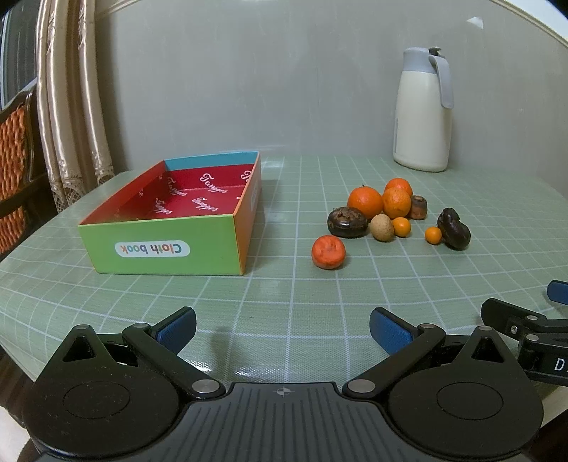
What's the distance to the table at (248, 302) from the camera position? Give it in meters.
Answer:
~0.196 m
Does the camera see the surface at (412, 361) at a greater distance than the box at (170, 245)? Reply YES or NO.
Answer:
NO
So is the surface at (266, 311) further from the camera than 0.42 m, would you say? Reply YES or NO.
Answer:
NO
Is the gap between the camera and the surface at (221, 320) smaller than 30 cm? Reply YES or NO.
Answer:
YES
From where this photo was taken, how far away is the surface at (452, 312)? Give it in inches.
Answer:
~6.6 in
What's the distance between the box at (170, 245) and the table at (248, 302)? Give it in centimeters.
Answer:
~8.0 cm
